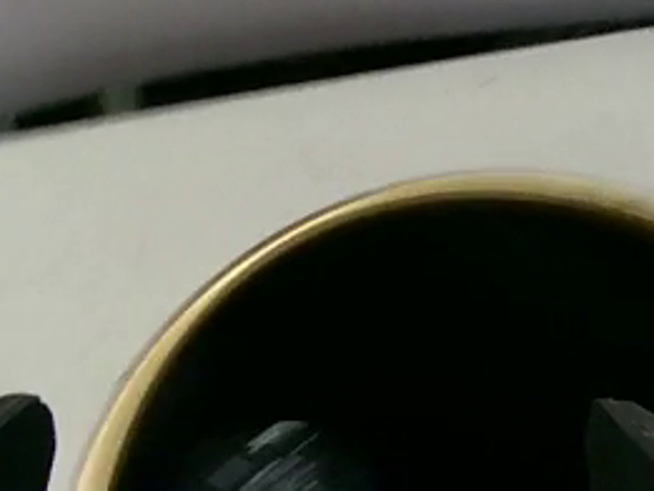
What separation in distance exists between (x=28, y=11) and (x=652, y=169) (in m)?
0.38

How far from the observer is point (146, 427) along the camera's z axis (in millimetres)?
230

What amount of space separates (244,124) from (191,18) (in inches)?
2.70

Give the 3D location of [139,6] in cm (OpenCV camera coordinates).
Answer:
(-10.8, -13.7, 57.7)

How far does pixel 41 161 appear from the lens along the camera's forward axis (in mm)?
574

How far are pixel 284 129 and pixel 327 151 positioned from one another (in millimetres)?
30

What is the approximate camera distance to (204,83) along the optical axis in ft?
2.11

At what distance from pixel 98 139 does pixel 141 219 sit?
0.204ft

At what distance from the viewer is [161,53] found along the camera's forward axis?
0.61m

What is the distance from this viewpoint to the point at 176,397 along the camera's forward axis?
0.24m

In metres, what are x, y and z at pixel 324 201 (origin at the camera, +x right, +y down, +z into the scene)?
(-0.001, -0.025, 0.580)

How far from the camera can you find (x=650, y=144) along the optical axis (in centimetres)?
63.2

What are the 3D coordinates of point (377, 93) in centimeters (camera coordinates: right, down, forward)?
(3.2, -9.5, 62.8)

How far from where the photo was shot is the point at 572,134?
0.63 meters

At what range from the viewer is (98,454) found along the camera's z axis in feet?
0.71

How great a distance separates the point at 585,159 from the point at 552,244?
0.35 meters

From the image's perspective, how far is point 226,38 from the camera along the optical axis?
0.62m
